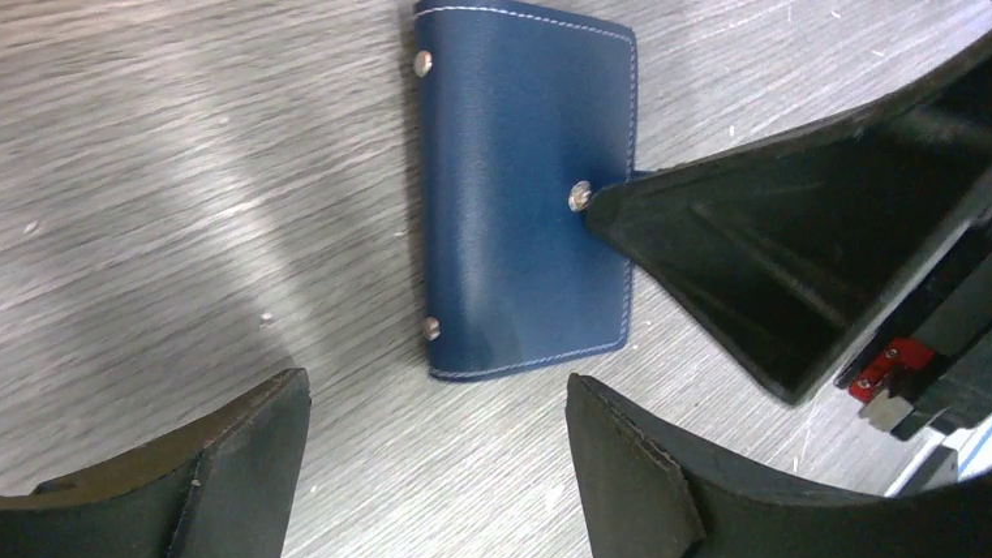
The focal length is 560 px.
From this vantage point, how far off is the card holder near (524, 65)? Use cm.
15.6 cm
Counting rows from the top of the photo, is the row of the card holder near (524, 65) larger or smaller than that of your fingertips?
smaller
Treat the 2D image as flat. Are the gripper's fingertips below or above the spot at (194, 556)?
above
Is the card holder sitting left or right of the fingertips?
right
